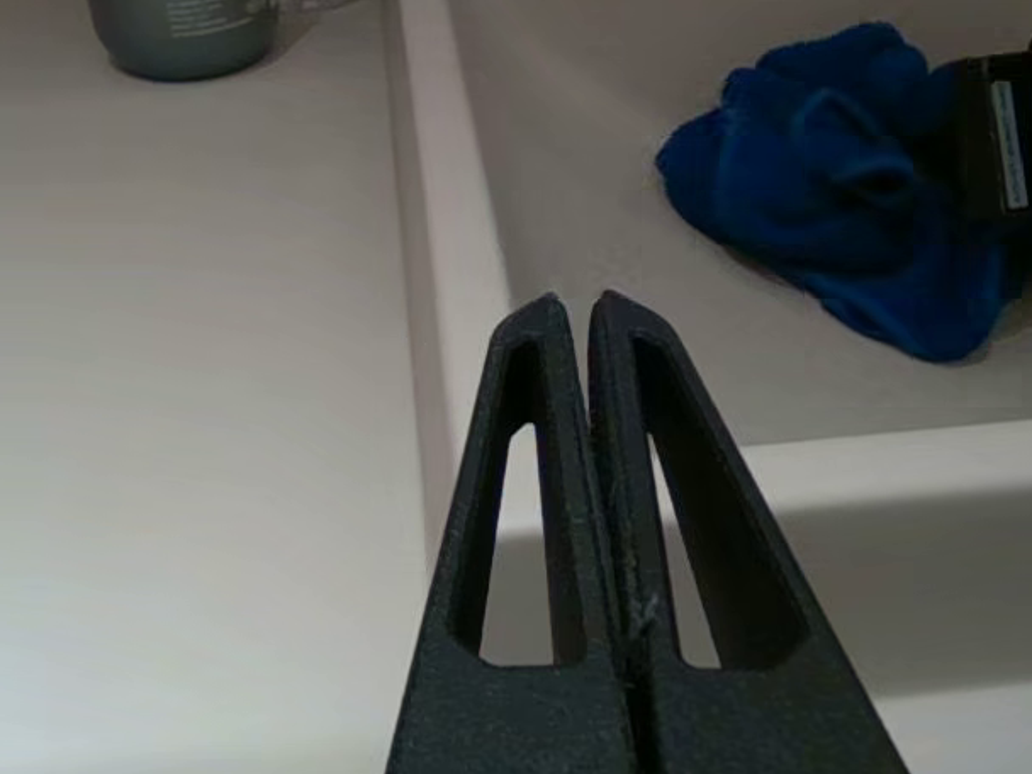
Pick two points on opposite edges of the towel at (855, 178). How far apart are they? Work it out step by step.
Physical size ~ 12.3 cm
Endpoints: (736, 70), (1001, 311)
Size in the image = sqrt((1001 - 736)**2 + (311 - 70)**2) = 358 px
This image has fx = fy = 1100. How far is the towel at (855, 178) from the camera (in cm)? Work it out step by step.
Distance = focal length * physical size / size in the image = 1100 * 12.3 / 358 = 37.8 cm
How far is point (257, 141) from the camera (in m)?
0.40
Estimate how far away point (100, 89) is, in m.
0.43
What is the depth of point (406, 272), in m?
0.31
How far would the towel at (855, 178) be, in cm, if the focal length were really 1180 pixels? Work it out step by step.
Distance = focal length * physical size / size in the image = 1180 * 12.3 / 358 = 40.5 cm
